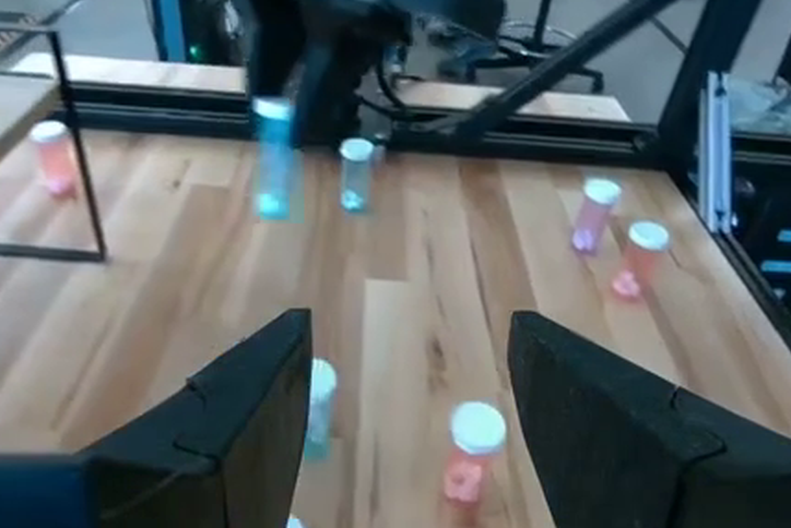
how far forward along the tool axis is the pink bottle at [603, 192] relative to the finger tips
Answer in a sentence.

The pink bottle at [603, 192] lies ahead of the gripper tips, along the gripper axis, by 366 millimetres.

Is the fingertip distance to the white cap at [476, 423] shorter than 110 millimetres? Return a boolean.

False

